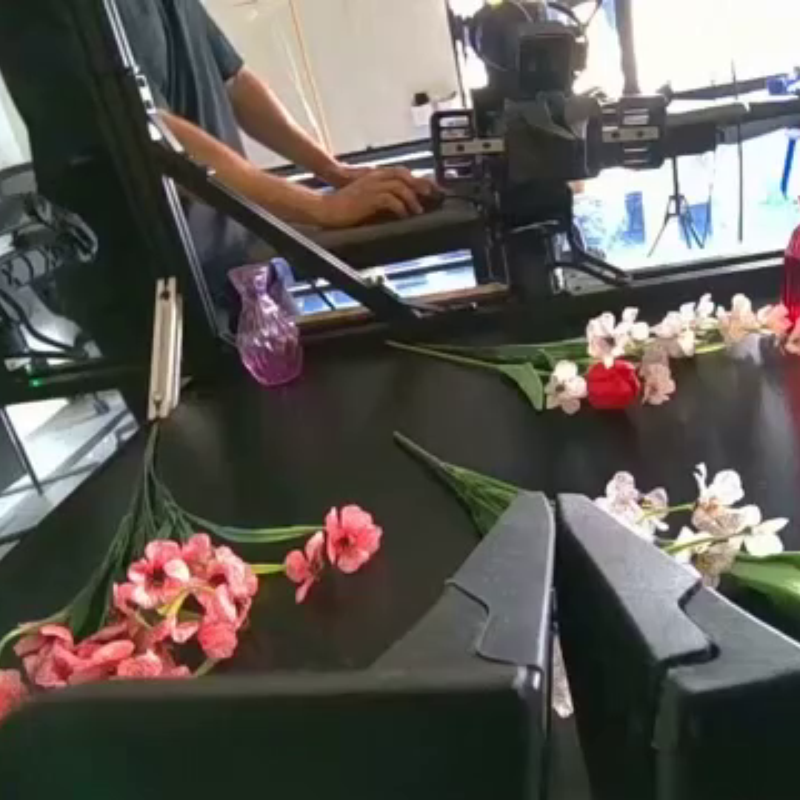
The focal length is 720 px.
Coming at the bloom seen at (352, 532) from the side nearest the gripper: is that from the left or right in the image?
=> right
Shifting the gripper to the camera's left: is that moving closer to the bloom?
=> yes
